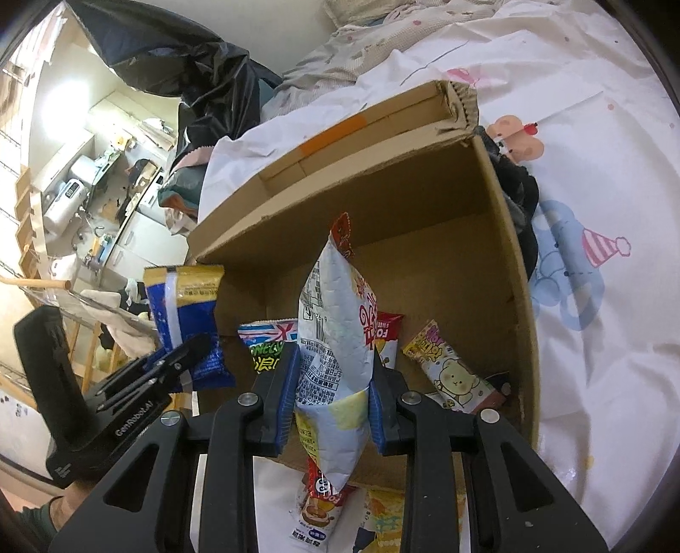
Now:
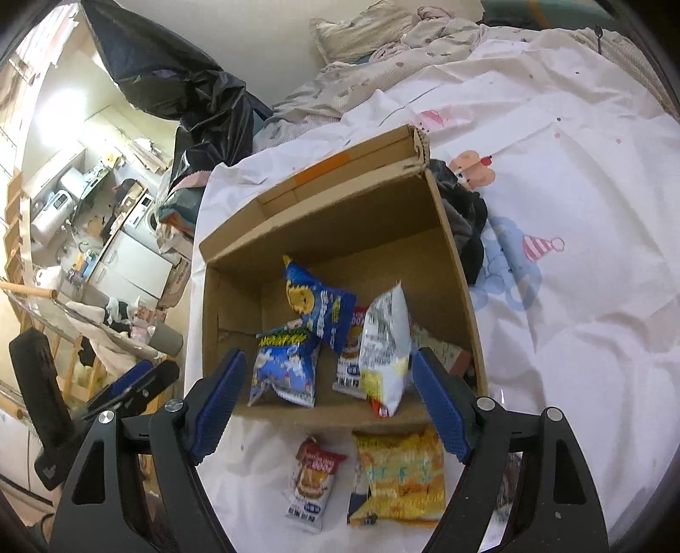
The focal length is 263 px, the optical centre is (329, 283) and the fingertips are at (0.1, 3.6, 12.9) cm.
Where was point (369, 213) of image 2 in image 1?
[393, 193]
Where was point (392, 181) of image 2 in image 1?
[424, 149]
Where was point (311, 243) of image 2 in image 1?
[322, 228]
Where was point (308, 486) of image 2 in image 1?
[314, 514]
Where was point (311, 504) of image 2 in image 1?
[316, 531]
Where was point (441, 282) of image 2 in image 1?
[483, 286]
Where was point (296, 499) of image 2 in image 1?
[300, 524]
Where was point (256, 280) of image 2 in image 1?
[259, 271]
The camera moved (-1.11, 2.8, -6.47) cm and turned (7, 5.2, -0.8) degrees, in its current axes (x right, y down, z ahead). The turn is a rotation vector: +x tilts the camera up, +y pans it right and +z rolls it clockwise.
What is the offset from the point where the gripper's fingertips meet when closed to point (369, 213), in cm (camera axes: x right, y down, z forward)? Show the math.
In image 1: (393, 193)
Lens distortion: too large to triangulate
Depth by eye: about 24.2 cm
Right of the camera: about 3.8 cm
Down from the camera: about -6.6 cm
From the fingertips = (right, down, depth) - fingertips = (3.8, -6.6, 24.2) - (0.1, 3.6, 12.9) = (3.7, -10.2, 11.3) cm
Is that point where the fingertips would close? no
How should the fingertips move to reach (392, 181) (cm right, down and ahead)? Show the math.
In image 1: (424, 149)
Lens distortion: too large to triangulate
Depth by eye: about 20.0 cm
Right of the camera: about 5.2 cm
Down from the camera: about -8.4 cm
From the fingertips = (right, down, depth) - fingertips = (5.2, -8.4, 20.0) - (0.1, 3.6, 12.9) = (5.1, -12.0, 7.1) cm
Is that point where the fingertips would close? no
